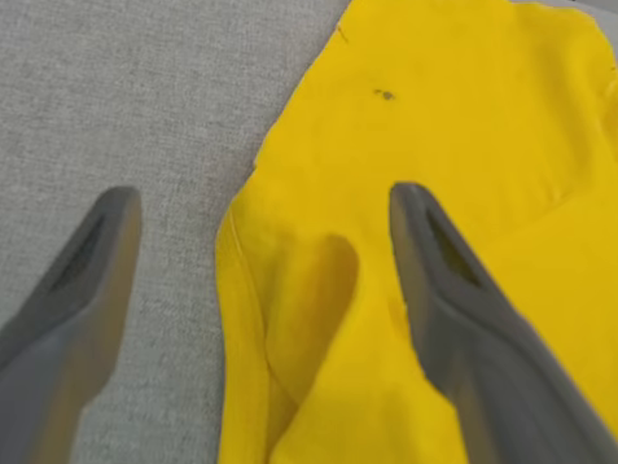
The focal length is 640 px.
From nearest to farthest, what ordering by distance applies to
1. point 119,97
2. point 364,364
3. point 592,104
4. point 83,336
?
point 83,336, point 364,364, point 119,97, point 592,104

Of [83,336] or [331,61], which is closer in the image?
[83,336]

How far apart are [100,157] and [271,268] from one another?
64 millimetres

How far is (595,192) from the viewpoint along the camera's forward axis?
246mm

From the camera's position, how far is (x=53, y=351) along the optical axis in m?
0.073

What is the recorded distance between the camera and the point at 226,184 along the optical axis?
19.9 cm

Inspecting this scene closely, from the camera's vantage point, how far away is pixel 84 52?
0.675 ft

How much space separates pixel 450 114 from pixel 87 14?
0.141 m

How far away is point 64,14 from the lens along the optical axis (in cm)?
21.1

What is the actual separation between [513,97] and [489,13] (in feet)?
0.179

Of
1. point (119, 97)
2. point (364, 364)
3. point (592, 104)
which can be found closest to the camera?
point (364, 364)

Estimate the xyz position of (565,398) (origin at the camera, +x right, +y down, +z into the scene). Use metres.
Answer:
(0.027, 0.017, 0.072)

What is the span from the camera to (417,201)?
10.2cm

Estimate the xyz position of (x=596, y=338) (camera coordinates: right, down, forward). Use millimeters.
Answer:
(91, 33, 215)

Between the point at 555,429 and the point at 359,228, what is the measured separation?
13.5cm

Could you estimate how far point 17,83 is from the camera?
0.192 meters

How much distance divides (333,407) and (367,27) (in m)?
0.160

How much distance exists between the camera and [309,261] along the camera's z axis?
177 mm

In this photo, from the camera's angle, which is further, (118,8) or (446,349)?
(118,8)

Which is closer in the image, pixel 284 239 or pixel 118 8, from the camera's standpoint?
pixel 284 239

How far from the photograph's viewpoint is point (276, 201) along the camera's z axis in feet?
0.615

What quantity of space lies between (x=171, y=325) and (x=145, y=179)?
0.047 m

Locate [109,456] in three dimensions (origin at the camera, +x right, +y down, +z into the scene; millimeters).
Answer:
(-48, 54, 154)
